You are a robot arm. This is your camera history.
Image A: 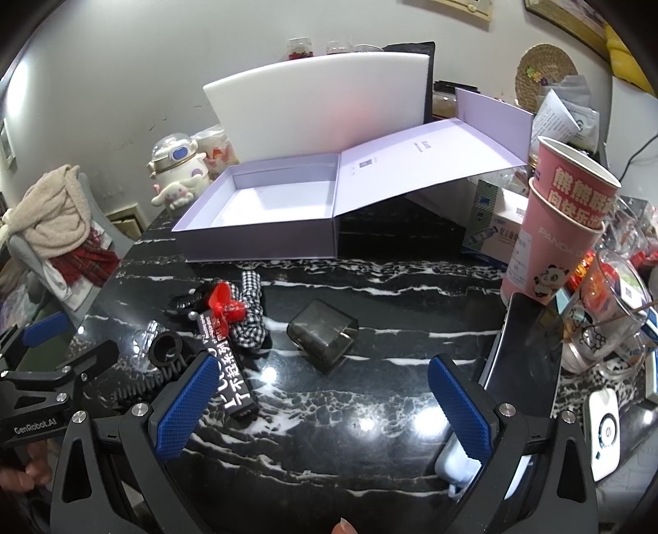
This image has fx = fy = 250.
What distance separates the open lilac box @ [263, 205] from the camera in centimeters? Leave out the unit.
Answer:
41.3
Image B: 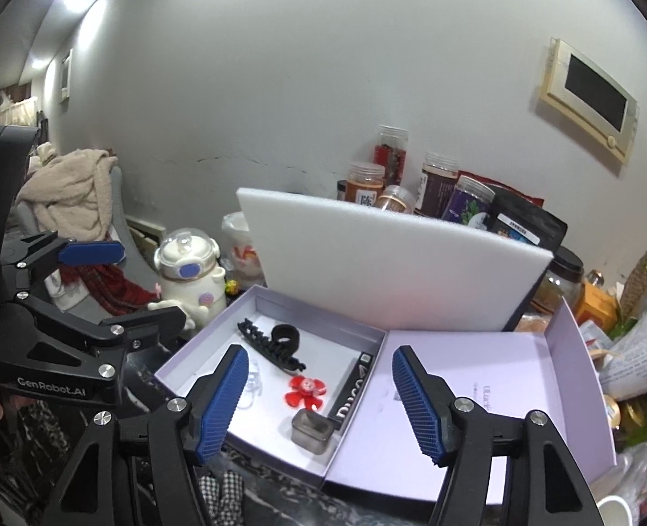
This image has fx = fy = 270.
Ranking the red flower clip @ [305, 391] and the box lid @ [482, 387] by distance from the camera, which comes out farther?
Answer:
red flower clip
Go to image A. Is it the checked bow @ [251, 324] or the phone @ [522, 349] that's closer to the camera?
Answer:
phone
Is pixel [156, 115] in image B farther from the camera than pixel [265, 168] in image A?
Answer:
yep
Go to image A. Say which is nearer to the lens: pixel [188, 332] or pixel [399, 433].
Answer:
pixel [399, 433]
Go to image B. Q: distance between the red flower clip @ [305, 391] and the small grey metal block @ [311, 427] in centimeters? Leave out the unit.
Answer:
6.5
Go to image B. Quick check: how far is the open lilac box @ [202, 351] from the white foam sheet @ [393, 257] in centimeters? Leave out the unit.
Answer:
27.4
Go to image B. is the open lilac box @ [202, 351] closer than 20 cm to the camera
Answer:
nope
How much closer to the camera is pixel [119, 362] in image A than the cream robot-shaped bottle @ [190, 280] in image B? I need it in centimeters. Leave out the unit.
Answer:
9.7
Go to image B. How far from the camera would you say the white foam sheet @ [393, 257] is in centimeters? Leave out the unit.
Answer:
27.8
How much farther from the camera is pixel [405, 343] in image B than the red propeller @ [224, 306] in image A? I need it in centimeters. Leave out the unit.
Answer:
12.4
